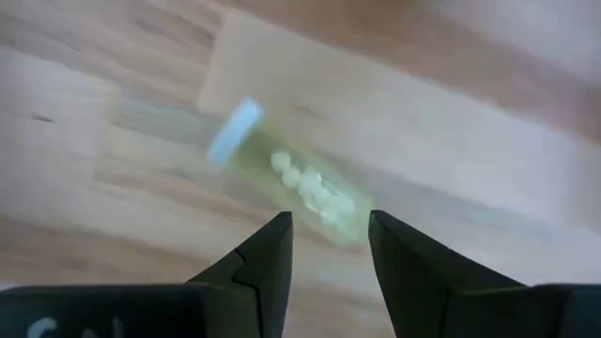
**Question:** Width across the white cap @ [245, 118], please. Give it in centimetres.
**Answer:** I'd estimate 1.0 cm.

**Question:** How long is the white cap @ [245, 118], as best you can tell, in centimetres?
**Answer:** 3.2 cm, roughly.

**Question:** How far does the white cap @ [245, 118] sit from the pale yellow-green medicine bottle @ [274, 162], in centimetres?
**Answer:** Looks like 2.2 cm.

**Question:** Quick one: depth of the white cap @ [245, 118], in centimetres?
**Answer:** Approximately 12.7 cm.

